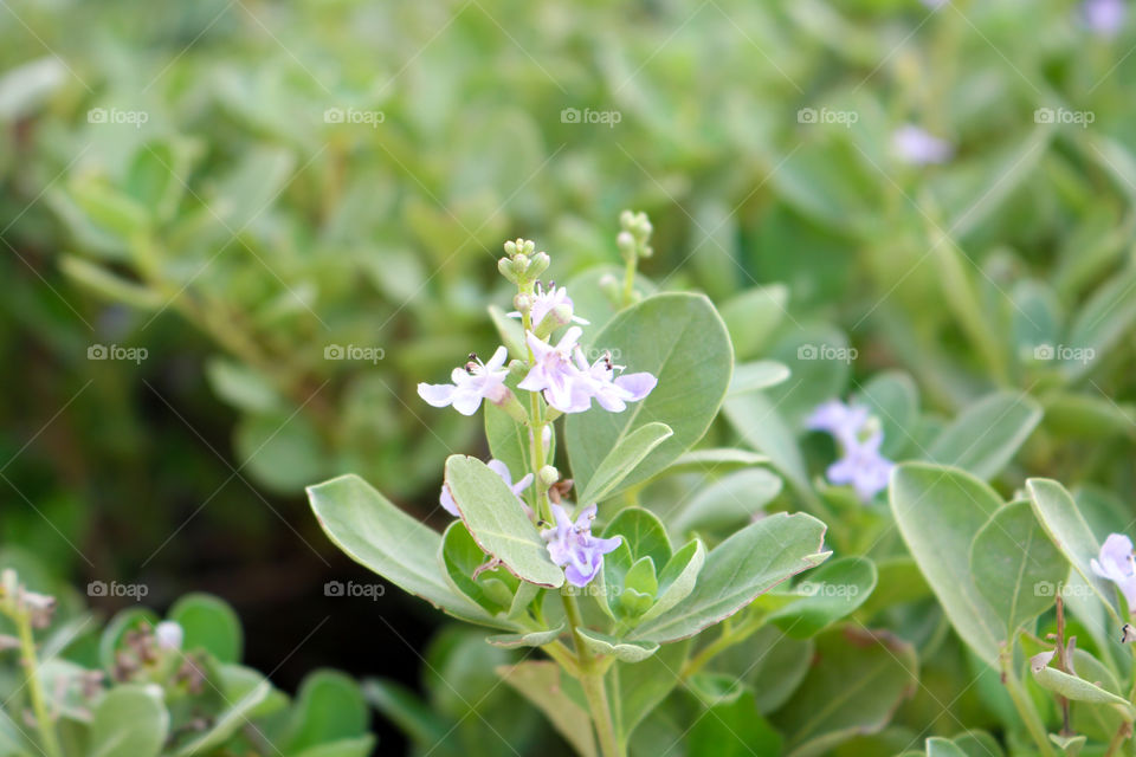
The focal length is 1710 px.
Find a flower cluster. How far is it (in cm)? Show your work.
Location: (556, 394)
Edges: (528, 241), (570, 582)
Size in pixels = sqrt((570 - 528)^2 + (582 - 241)^2) = 344 px
True size ≈ 6.8 cm
Distance from the camera = focal length * true size / size in pixels = 1710 * 6.8 / 344 = 33.8 cm
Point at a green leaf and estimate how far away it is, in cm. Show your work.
Location: (741, 574)
Edges: (644, 640), (819, 522)
Size in pixels = sqrt((819 - 644)^2 + (640 - 522)^2) = 211 px
True size ≈ 4.3 cm
Distance from the camera = focal length * true size / size in pixels = 1710 * 4.3 / 211 = 34.8 cm
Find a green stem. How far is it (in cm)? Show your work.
Location: (721, 645)
Edges: (681, 674), (761, 618)
Size in pixels = sqrt((761 - 681)^2 + (674 - 618)^2) = 98 px
True size ≈ 2.2 cm
Distance from the camera = focal length * true size / size in pixels = 1710 * 2.2 / 98 = 38.4 cm
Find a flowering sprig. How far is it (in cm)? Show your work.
Location: (854, 447)
Edges: (831, 400), (876, 493)
Size in pixels = sqrt((876 - 831)^2 + (493 - 400)^2) = 103 px
True size ≈ 2.5 cm
Distance from the camera = focal length * true size / size in pixels = 1710 * 2.5 / 103 = 41.5 cm
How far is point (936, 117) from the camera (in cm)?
59.5
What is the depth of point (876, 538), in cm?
40.9
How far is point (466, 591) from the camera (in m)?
0.35
